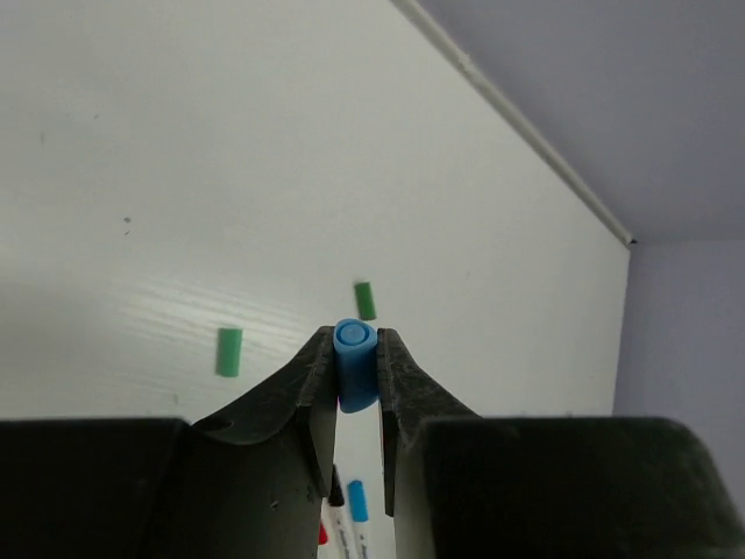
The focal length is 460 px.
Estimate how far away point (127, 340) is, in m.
0.251
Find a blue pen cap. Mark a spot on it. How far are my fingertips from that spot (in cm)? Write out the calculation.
Where the fingertips would meet: pixel (357, 335), depth: about 14.9 cm
Blue pen cap: pixel (355, 338), depth: about 12.5 cm
Ahead = object depth - fingertip depth = 12.5 - 14.9 = -2.4 cm
Right of the fingertips: about 0.0 cm
Down from the fingertips: about -0.2 cm
Straight-line distance = sqrt(ahead^2 + right^2 + down^2) = sqrt((-2.4)^2 + 0.0^2 + (-0.2)^2) = 2.4 cm
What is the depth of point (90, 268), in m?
0.239
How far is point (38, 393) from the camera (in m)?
0.224
